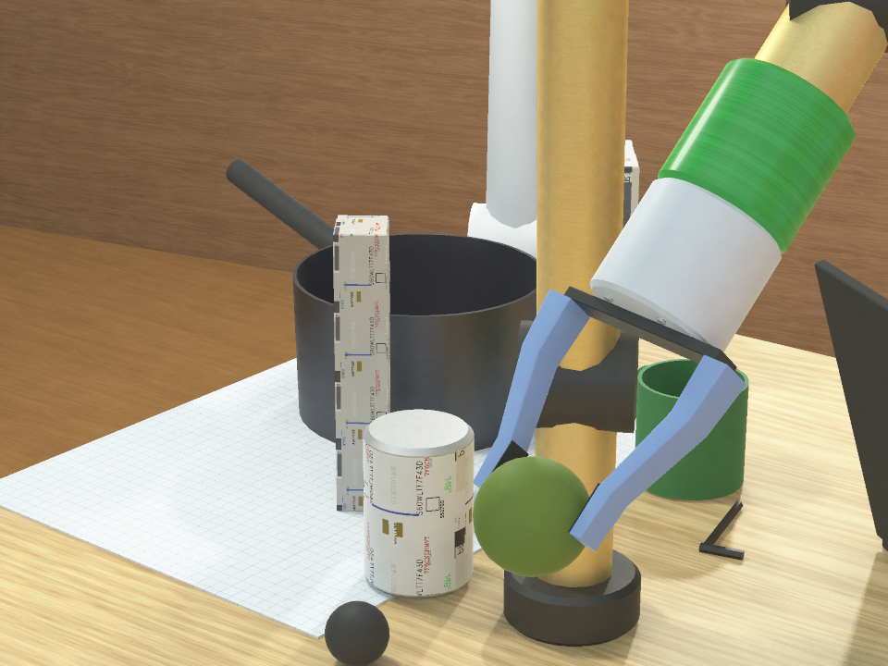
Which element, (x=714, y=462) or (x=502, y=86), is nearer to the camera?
(x=714, y=462)

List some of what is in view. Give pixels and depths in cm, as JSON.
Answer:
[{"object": "hex key", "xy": [716, 534], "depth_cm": 160.5}, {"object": "ball", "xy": [529, 516], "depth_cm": 104.5}]

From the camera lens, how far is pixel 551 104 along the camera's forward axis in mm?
1316

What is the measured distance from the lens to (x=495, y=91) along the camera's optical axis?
188.1 centimetres

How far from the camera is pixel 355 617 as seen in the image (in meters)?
1.417

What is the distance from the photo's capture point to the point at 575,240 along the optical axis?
1356mm

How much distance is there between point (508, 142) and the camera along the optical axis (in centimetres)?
188.4

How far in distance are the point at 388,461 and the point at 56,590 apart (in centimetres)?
24.7

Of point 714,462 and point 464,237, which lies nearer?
point 714,462

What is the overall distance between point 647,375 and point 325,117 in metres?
2.703

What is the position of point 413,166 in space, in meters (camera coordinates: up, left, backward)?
(0.313, 0.057, -4.289)

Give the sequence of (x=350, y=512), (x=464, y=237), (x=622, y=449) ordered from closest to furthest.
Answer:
(x=350, y=512) → (x=622, y=449) → (x=464, y=237)

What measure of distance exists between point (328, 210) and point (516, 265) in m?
2.577

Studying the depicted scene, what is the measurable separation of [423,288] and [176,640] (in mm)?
513

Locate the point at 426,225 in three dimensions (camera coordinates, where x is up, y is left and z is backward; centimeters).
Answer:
(20.5, 3.3, -431.8)

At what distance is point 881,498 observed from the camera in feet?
5.129

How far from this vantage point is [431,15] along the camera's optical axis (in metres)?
4.170

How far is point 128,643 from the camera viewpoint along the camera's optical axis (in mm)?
1464
